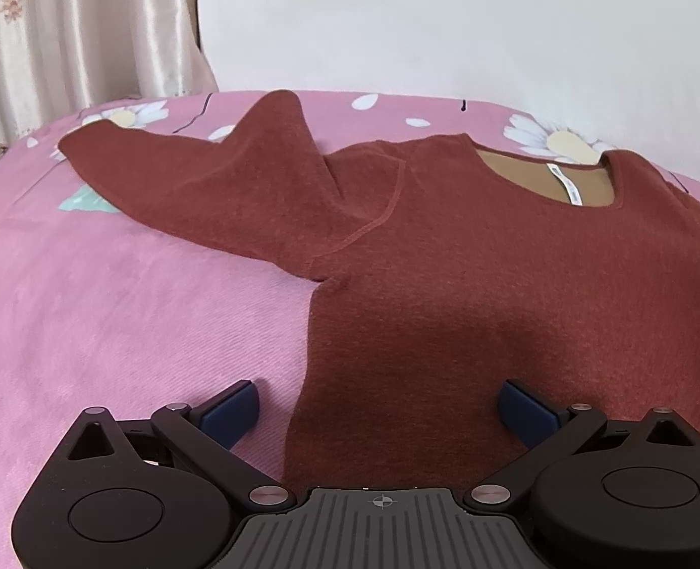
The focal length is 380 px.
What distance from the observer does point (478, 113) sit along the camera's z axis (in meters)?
0.386

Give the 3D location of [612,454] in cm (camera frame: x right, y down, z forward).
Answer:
(5.5, 3.6, 5.9)

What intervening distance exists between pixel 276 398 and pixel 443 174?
0.210 m

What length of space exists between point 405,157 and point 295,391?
0.220m

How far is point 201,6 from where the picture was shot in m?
0.348

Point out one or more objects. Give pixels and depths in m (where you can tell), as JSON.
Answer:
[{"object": "cream curtain", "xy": [62, 28]}, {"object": "pink flowered bedsheet", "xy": [112, 315], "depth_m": 0.184}, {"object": "white wall", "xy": [466, 16], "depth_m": 0.336}]

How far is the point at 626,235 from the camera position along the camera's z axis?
0.728 feet

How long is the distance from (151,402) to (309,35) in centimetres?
41.5

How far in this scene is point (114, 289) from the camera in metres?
0.200

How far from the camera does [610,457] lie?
0.191 ft

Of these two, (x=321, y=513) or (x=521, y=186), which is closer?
(x=321, y=513)

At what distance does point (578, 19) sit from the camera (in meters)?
0.302

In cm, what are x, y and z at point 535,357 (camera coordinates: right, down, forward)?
(8.5, 3.3, 15.5)

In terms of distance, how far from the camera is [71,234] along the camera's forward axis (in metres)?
0.244

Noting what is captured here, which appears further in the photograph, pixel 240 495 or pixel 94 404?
pixel 94 404

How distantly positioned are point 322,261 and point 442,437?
0.105m

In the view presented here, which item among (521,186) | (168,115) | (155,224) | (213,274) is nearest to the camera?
(213,274)

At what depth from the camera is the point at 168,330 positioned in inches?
7.01
